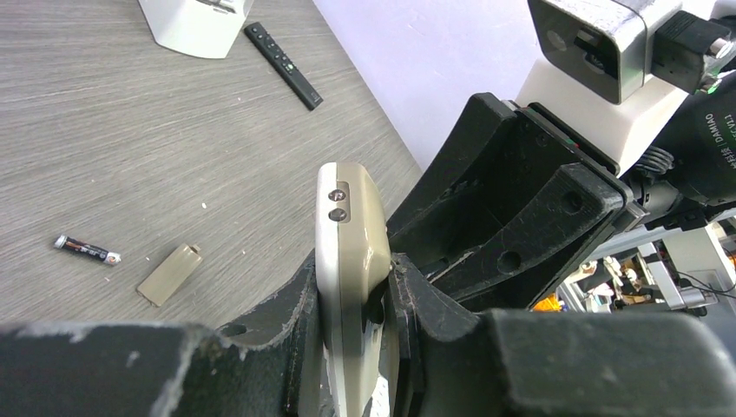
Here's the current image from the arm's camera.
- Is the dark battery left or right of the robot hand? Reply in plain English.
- That's left.
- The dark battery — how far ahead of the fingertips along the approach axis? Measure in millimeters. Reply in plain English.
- 73 millimetres.
